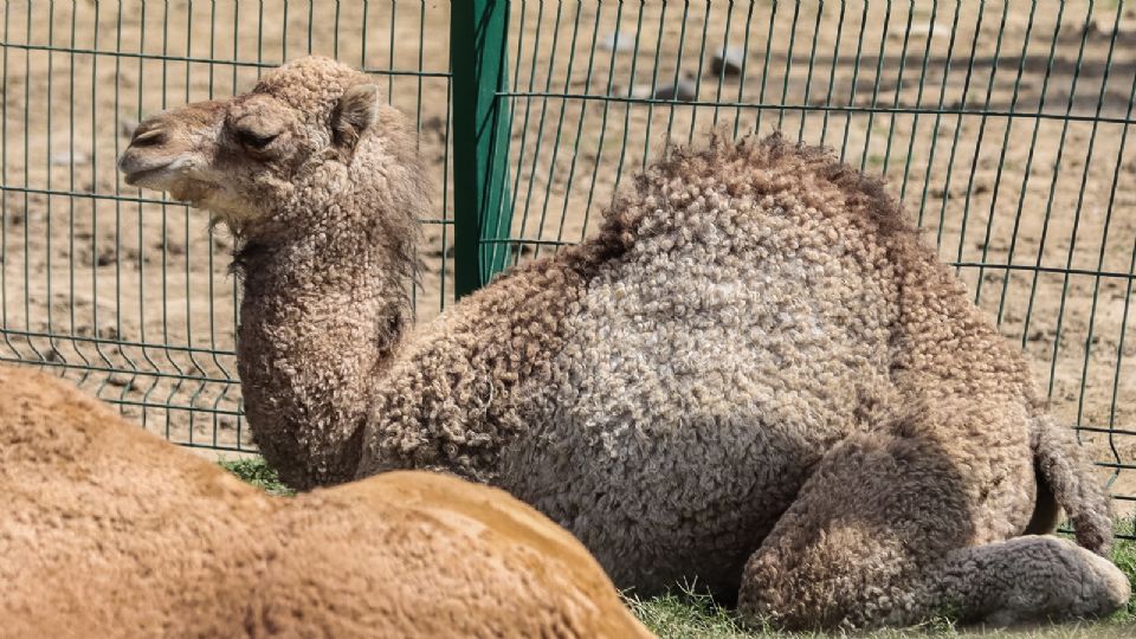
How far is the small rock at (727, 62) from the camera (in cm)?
2665.6
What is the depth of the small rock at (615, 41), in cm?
2896.9
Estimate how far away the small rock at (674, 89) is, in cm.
2553.1
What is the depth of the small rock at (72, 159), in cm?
2314.1
